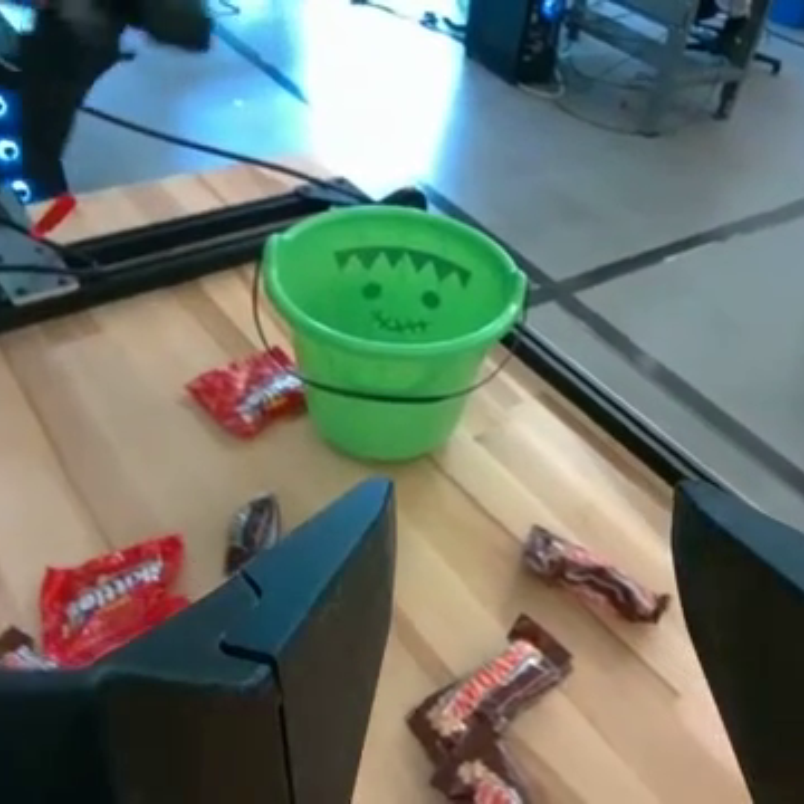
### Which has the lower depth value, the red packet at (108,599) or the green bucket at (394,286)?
The red packet

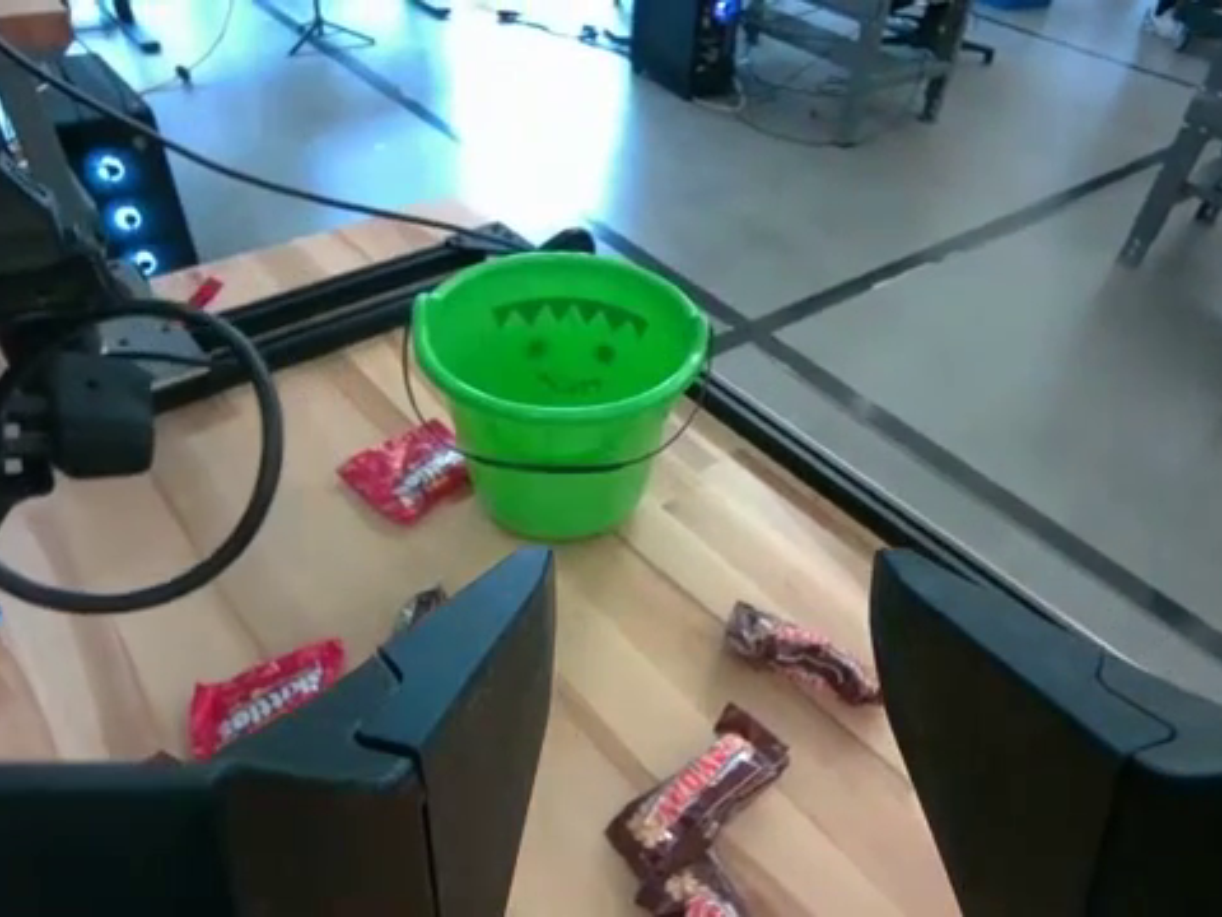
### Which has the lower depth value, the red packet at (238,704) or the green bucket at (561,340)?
The red packet

